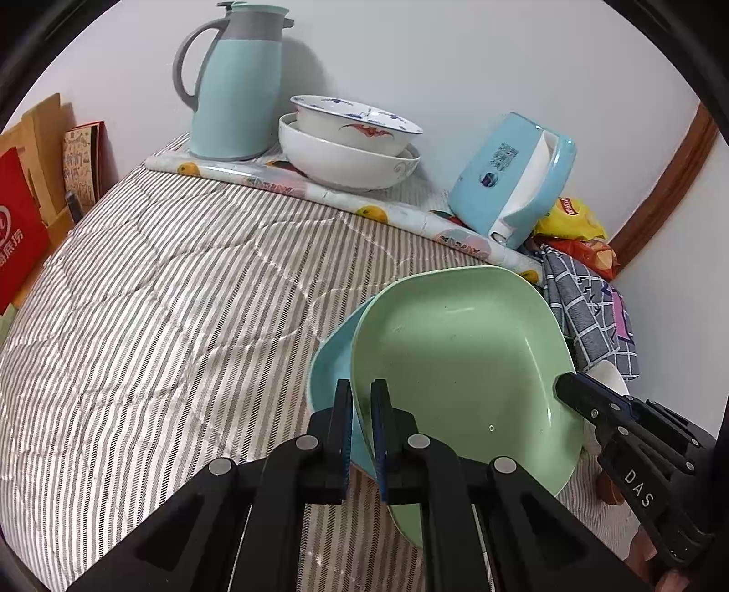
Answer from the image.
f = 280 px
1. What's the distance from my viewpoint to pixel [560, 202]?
The depth is 15.7 in.
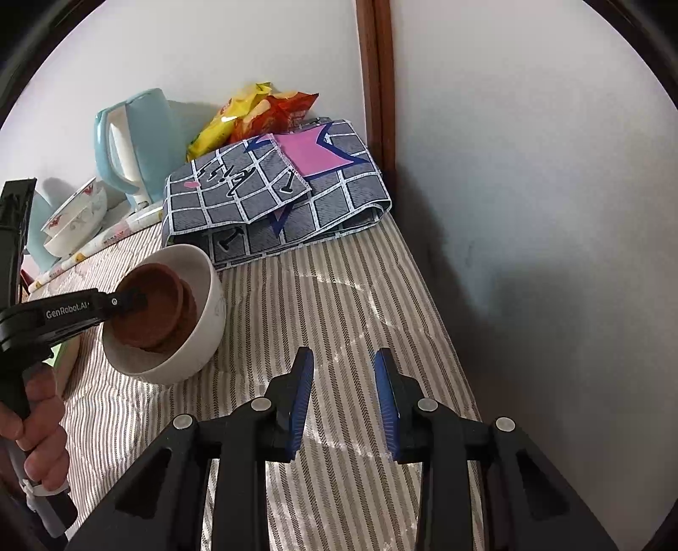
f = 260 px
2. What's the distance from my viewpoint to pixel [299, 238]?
The depth is 10.3 in.
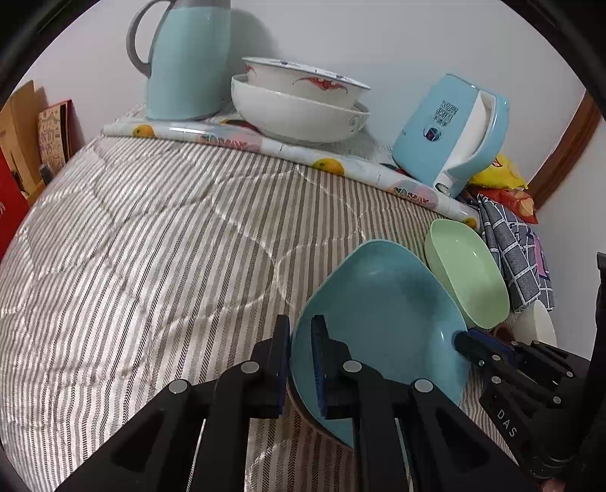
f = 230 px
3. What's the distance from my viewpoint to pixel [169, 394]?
The depth is 2.3 in.
